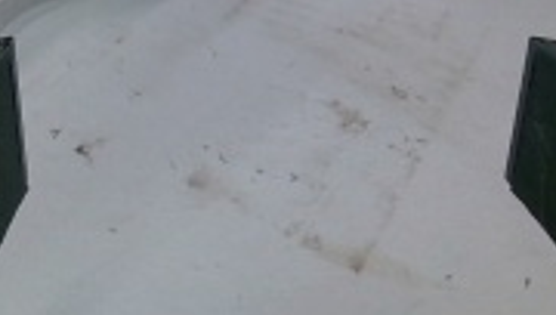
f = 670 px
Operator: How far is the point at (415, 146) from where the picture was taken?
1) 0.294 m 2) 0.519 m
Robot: 1
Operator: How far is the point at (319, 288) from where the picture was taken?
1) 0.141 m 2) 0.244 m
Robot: 2
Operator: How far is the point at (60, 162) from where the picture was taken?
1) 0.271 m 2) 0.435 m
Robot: 1
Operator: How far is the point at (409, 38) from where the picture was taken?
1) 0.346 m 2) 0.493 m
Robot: 1
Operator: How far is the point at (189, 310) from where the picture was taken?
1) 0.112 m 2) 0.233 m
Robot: 2
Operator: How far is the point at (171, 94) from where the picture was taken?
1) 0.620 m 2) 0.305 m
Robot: 2
